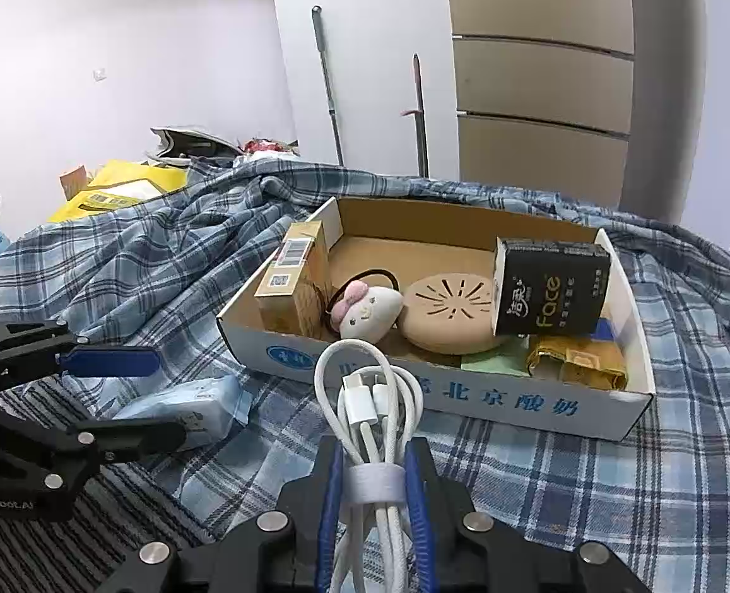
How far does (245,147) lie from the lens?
297.7 cm

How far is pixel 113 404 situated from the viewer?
0.208 m

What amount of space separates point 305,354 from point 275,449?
0.172ft

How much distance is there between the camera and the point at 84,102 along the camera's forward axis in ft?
5.619

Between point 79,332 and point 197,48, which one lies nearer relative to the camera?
point 79,332

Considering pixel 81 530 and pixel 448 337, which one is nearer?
pixel 81 530

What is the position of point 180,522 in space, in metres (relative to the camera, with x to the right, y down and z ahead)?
(-0.081, 0.095, 0.133)

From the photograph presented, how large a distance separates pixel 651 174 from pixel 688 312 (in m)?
1.396

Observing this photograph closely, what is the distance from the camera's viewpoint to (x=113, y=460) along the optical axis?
12.8cm

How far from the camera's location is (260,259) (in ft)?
1.144

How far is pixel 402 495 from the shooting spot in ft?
0.329

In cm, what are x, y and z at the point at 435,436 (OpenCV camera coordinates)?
(3.6, 7.1, 18.7)

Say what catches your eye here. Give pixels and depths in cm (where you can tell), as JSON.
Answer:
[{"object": "black tissue pack", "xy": [549, 290], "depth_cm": 18.3}, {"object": "plush cat toy", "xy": [370, 312], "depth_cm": 22.7}, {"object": "coiled white charging cable", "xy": [370, 432]}, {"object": "round beige disc", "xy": [452, 312], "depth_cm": 23.0}, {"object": "box", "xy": [496, 404], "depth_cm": 17.8}]

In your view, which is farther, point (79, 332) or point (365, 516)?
point (79, 332)

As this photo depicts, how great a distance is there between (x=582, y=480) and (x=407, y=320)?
0.135 m

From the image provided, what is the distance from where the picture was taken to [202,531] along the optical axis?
0.441 ft

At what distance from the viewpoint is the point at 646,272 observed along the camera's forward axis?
28.7cm

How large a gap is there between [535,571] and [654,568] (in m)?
0.132
